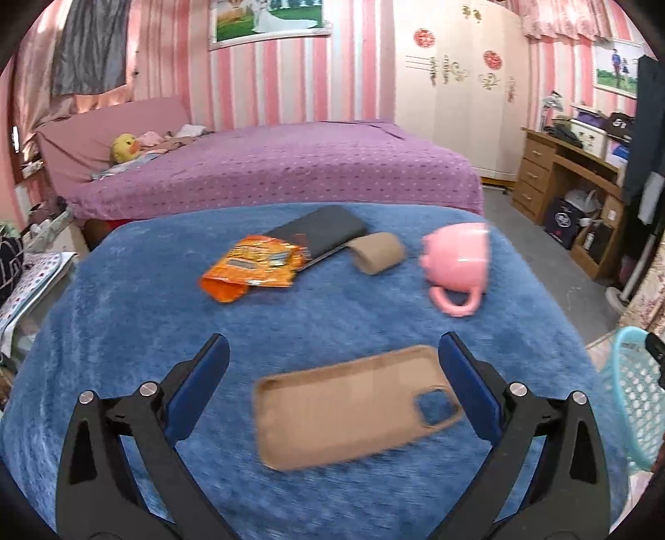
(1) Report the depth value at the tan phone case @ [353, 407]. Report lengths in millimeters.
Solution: 163 millimeters
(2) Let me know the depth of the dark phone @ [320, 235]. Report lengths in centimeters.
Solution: 32.3 centimeters
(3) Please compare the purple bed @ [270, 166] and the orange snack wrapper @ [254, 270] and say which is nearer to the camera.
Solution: the orange snack wrapper
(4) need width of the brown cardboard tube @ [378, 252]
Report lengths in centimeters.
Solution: 6.1 centimeters
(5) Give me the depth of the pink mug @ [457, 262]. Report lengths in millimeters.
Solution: 232 millimeters
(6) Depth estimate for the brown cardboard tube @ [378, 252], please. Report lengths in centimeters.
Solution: 28.6 centimeters
